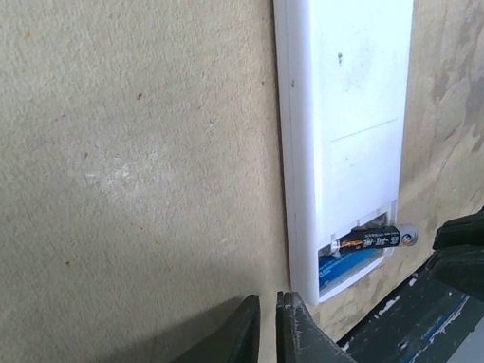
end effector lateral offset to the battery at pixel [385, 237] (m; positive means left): -0.045
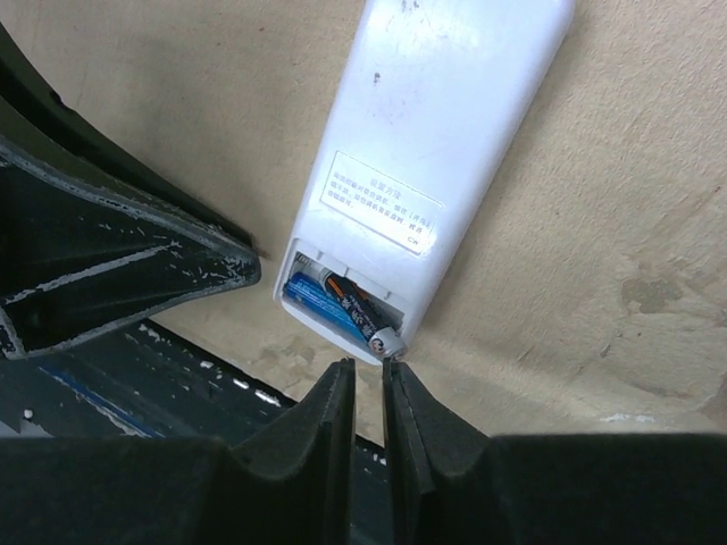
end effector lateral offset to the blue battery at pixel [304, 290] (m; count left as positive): +0.024
